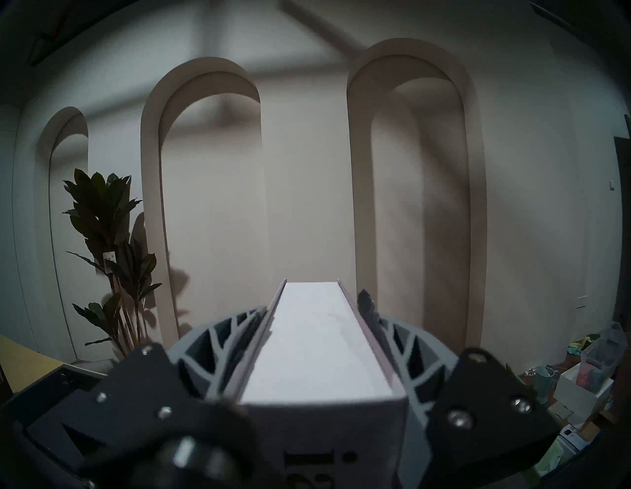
[request] What's the distance to pixel 470,100 from the camera position? No need to be exact.
[reply] Somewhere near 1.3m.
[request] What's the z-distance of pixel 252,81 from the camera? No need to be exact.
[reply] I'd estimate 1.3m.
[request] In this picture, how far from the camera is pixel 254,260? No need to be exact.
[reply] Maybe 1.6m.
